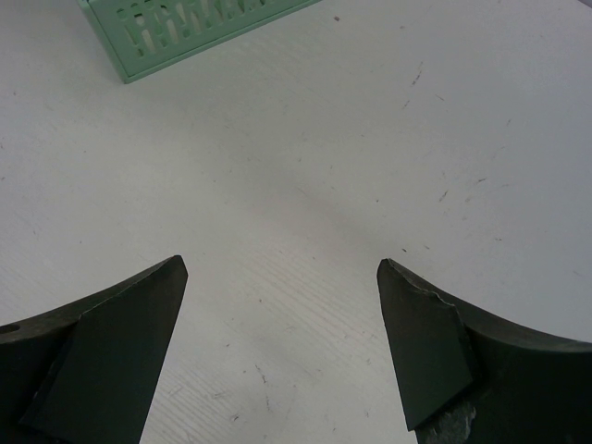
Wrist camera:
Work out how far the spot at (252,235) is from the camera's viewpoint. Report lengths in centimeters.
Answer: 31.9 centimeters
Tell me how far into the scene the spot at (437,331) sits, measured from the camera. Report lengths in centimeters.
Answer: 9.1 centimeters
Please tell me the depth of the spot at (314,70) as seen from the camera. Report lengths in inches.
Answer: 14.8 inches
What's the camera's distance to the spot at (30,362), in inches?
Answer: 2.5 inches
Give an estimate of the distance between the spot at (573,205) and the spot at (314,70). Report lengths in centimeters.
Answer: 29.1 centimeters
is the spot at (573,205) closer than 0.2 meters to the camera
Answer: no
